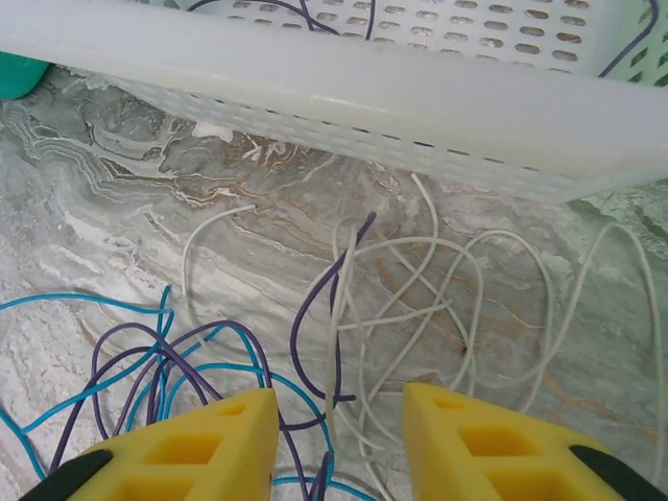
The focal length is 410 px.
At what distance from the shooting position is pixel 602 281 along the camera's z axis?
153 millimetres

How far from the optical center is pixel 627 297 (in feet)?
0.493

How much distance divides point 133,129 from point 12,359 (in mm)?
120

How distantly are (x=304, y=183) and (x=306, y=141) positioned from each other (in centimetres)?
2.1

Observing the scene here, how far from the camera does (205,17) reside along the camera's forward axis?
3.10 inches

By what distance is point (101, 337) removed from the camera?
0.176 meters

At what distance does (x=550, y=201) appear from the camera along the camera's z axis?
0.161 meters

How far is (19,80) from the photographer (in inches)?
8.09

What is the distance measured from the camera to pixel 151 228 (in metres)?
0.187

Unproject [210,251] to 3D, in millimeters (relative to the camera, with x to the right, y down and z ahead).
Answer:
(-55, 0, 180)

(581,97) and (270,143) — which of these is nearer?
(581,97)

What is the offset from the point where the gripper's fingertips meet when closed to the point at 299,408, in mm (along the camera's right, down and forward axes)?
(-15, 25, 63)

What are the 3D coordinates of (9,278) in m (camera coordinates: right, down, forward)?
(-0.154, 0.013, 0.191)

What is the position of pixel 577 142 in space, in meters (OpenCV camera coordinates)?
(0.037, -0.016, 0.061)

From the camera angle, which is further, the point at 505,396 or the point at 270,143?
the point at 270,143

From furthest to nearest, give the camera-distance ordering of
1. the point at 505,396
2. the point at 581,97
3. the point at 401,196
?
the point at 401,196, the point at 505,396, the point at 581,97

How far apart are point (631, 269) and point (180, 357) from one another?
7.08 inches

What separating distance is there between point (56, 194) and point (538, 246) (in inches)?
8.79

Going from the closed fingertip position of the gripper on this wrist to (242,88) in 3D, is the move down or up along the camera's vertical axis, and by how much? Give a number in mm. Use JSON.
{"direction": "up", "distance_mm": 65}

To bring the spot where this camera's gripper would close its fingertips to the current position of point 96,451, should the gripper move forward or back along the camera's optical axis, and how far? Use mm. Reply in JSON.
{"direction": "back", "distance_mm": 29}

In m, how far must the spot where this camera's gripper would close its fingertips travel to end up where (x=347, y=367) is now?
0.065

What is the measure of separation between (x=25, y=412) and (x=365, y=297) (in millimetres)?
152

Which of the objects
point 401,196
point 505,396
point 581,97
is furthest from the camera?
point 401,196

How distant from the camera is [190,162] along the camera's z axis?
194 millimetres

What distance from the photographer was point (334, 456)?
0.493ft

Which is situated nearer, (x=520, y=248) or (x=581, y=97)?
(x=581, y=97)

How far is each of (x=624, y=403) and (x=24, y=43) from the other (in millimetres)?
201
